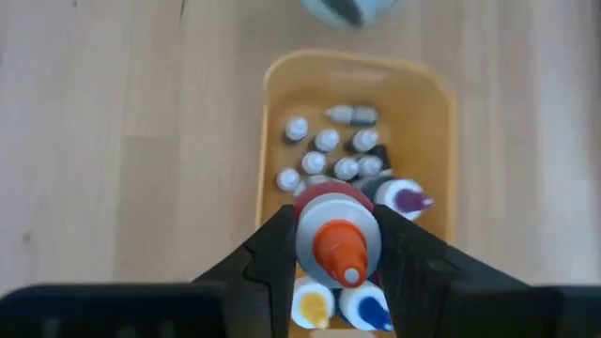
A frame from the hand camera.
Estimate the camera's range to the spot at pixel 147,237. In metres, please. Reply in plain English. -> From the lens, the spot at pixel 147,237 is about 0.252 m away.
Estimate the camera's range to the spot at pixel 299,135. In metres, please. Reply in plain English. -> From the lens, the spot at pixel 299,135 is about 0.252 m away.
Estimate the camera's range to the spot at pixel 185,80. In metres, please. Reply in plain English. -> From the lens, the spot at pixel 185,80 is about 0.269 m away.
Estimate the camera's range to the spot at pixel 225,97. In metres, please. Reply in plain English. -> From the lens, the spot at pixel 225,97 is about 0.276 m away.
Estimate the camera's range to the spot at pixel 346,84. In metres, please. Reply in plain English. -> From the lens, the spot at pixel 346,84 is about 0.244 m away.
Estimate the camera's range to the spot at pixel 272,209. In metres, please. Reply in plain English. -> From the lens, the spot at pixel 272,209 is about 0.272 m away.
